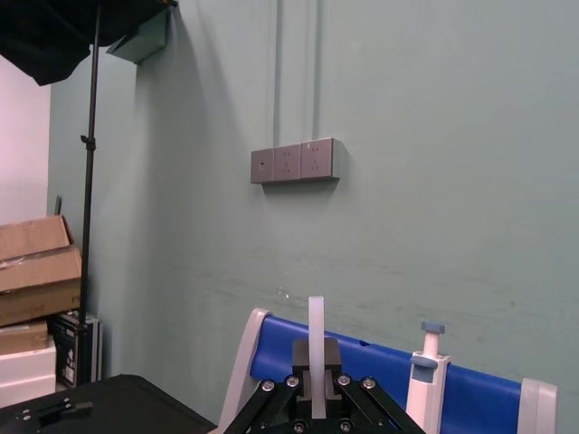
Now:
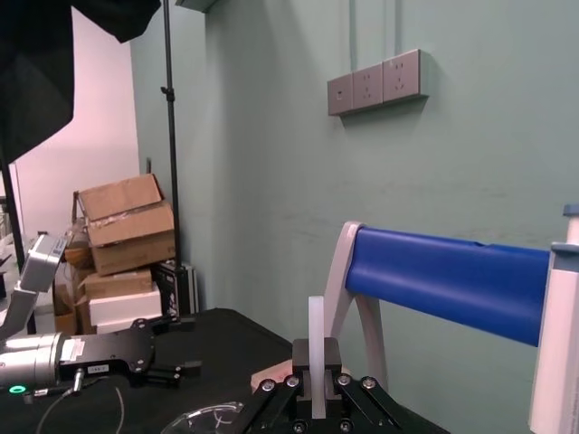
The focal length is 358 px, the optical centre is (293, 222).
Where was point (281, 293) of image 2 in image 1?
[195, 353]
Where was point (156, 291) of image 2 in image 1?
[51, 347]
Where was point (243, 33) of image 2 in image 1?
[175, 91]
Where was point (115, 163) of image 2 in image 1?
[17, 198]
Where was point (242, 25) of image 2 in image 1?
[174, 84]
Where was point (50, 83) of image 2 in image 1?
out of view
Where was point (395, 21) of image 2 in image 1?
[314, 109]
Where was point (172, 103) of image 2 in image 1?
[92, 152]
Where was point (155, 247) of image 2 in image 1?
[56, 296]
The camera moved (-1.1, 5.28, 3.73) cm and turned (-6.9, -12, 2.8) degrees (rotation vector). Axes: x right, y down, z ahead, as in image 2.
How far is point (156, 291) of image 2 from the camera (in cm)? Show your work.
Match in image 1: (51, 347)
Lens distortion: small
With the camera's turn undone = (51, 347) rotated by (6.9, 12, -2.8) degrees = (158, 298)
Shift in y = 298 - 291 = 7 px, too small to triangulate
Estimated depth ~ 173.0 cm
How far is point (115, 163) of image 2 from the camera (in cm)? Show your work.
Match in image 1: (17, 198)
Lens distortion: small
With the camera's turn undone = (17, 198) rotated by (6.9, 12, -2.8) degrees = (117, 170)
Shift in y = 170 - 163 = 7 px, too small to triangulate
Estimated depth ~ 246.7 cm
